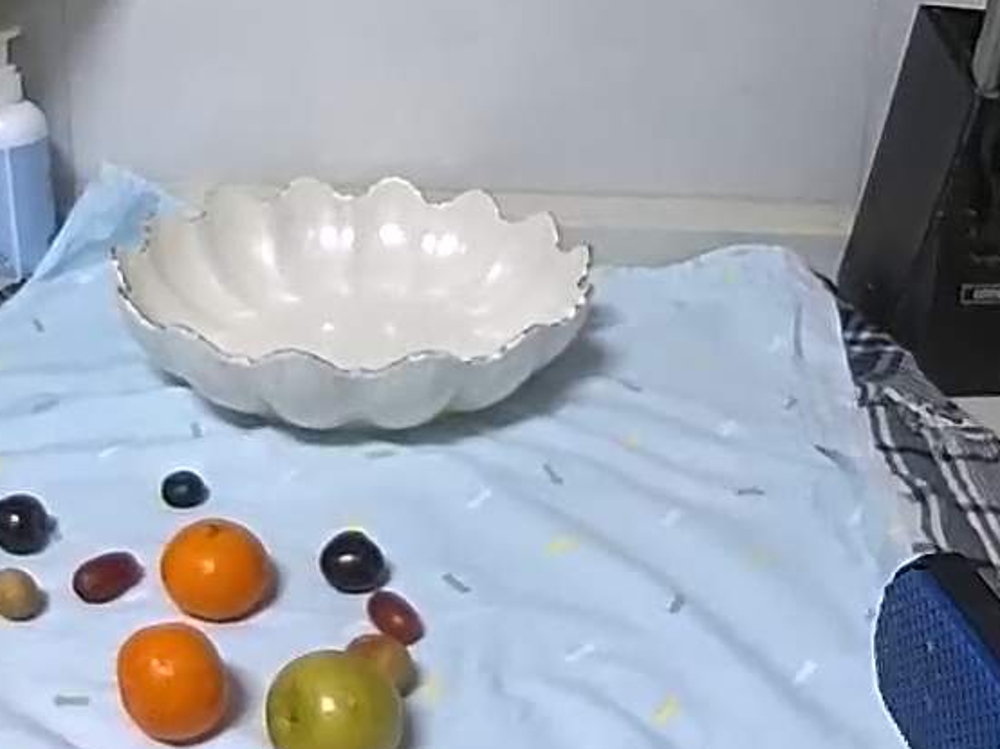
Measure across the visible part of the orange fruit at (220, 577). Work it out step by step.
True size ~ 4.5 cm
Edge pixels: (186, 526), (246, 616)
Size in pixels = sqrt((246 - 186)**2 + (616 - 526)**2) = 108 px
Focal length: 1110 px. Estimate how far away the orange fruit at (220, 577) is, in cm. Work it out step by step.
Depth = focal length * true size / size in pixels = 1110 * 4.5 / 108 = 46.2 cm
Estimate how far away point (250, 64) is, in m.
0.774
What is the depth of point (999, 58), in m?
0.556
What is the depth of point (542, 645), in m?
0.433
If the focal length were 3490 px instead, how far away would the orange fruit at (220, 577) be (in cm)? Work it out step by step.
Depth = focal length * true size / size in pixels = 3490 * 4.5 / 108 = 145.4 cm
